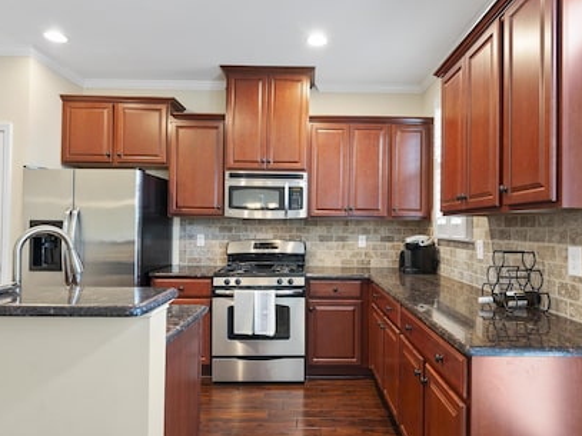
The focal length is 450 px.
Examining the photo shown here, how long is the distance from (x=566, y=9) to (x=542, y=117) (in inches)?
14.1

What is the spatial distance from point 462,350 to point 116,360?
1126 millimetres

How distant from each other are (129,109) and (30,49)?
83 cm

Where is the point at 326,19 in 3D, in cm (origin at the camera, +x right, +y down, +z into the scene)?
(24, -131, 296)

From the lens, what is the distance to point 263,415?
3.05 m

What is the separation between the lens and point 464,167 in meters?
2.33

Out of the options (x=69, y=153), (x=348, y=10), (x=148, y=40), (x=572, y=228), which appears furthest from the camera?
(x=69, y=153)

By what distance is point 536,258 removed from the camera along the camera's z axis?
2225mm

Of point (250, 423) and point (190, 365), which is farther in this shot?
point (250, 423)

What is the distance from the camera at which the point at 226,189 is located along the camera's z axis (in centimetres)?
397

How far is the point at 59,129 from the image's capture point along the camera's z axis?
4.06 m

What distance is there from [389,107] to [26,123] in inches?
124

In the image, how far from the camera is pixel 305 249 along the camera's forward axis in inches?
169

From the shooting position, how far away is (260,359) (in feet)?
12.0

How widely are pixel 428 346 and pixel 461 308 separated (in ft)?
1.08

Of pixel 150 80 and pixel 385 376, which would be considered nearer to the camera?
pixel 385 376

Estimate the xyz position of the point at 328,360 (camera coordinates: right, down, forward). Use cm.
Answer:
(32, 121, 375)

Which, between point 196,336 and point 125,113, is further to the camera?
point 125,113

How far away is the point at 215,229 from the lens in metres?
4.39

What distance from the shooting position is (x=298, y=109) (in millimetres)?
3914

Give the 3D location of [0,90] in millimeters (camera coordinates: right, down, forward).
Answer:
(-2269, -996, 3643)

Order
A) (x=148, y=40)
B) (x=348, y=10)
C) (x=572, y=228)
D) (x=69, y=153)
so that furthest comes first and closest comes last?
(x=69, y=153) → (x=148, y=40) → (x=348, y=10) → (x=572, y=228)

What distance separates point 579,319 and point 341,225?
267 centimetres
